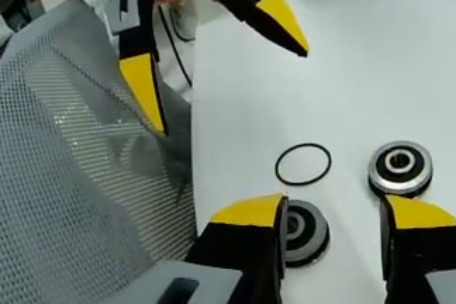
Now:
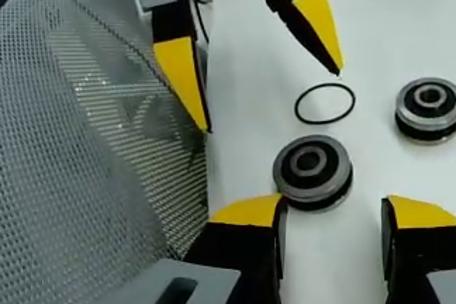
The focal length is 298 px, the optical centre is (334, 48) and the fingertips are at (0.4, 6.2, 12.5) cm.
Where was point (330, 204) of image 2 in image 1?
[310, 261]
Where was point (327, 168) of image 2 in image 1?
[306, 231]
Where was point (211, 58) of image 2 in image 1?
[197, 102]
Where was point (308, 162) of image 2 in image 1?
[291, 225]
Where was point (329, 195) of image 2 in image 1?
[309, 255]
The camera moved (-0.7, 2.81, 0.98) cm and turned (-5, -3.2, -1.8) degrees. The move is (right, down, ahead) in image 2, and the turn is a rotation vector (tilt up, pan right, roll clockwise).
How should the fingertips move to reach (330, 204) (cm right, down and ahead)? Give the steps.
In image 1: (310, 261)
Lens distortion: too large to triangulate
Depth ≈ 13.5 cm
Right of the camera ≈ -0.2 cm
Down from the camera ≈ 7.8 cm
From the fingertips = (right, down, depth) − fingertips = (-0.2, 7.8, 13.5) − (0.4, 6.2, 12.5) = (-0.6, 1.6, 1.0) cm
Between the fingers? maybe
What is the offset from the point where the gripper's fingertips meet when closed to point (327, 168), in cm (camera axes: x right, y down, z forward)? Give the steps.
In image 1: (306, 231)
Lens distortion: too large to triangulate
Depth ≈ 14.3 cm
Right of the camera ≈ -0.4 cm
Down from the camera ≈ 6.1 cm
From the fingertips = (right, down, depth) − fingertips = (-0.4, 6.1, 14.3) − (0.4, 6.2, 12.5) = (-0.8, -0.1, 1.8) cm
Between the fingers? no
